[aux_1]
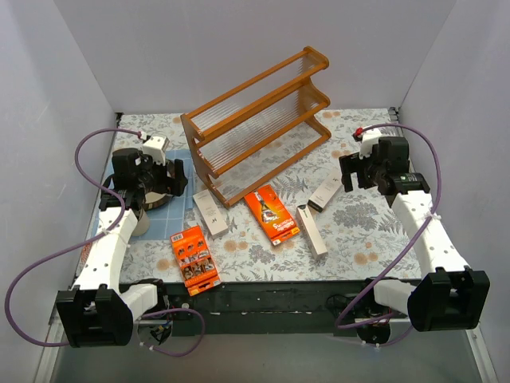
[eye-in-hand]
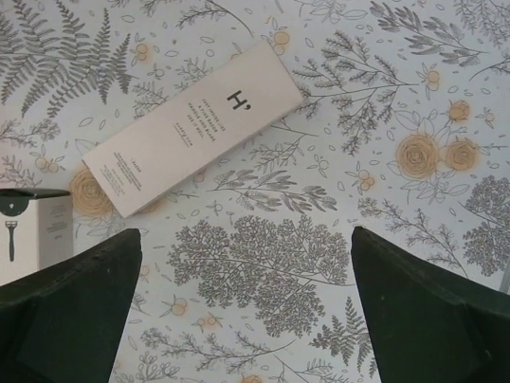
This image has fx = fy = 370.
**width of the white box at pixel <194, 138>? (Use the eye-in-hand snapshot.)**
around 5.5 cm

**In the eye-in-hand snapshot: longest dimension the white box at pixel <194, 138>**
around 16.4 cm

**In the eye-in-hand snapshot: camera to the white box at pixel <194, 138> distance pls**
around 27.8 cm

